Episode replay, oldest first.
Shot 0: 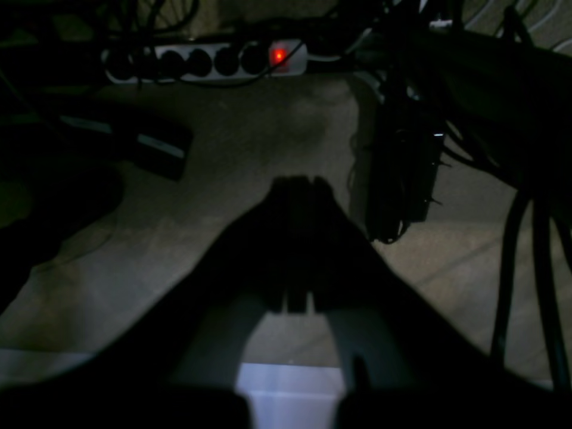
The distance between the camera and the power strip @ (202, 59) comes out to 18.1 inches.
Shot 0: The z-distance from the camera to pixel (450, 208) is 25.9 inches.
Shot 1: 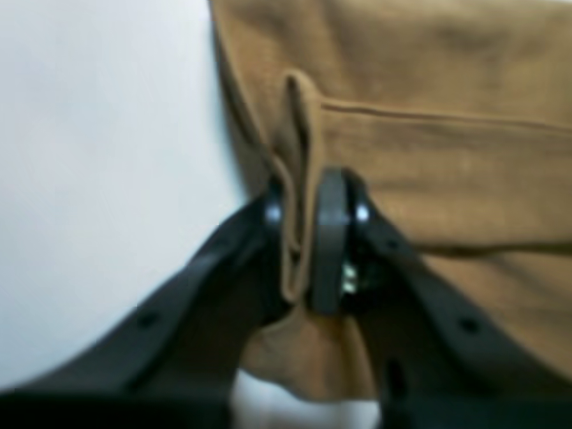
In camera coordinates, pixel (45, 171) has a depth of 4.8 inches.
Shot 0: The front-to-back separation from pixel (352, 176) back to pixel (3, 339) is 15.4 inches.
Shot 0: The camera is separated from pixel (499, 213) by 26.0 inches.
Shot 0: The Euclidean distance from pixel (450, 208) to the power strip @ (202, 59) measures 21.1 inches.
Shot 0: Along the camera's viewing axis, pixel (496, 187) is 24.9 inches out.
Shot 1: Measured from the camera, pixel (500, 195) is 4.8 inches away.
